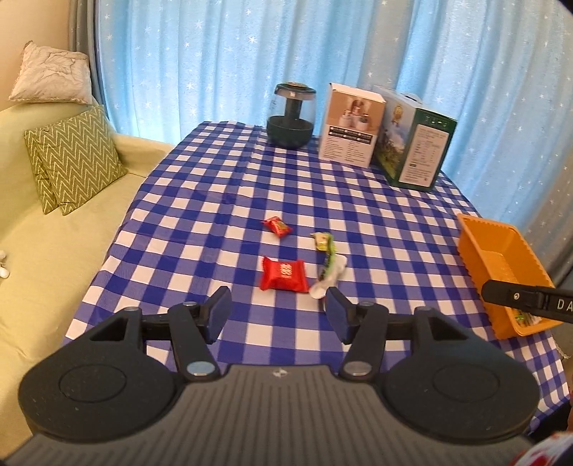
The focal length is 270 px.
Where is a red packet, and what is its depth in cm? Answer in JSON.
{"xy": [284, 274], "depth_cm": 33.2}
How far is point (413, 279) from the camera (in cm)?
38.4
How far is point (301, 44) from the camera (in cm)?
74.4
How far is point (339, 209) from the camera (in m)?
0.496
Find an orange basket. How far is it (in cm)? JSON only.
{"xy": [480, 229], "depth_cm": 43.8}
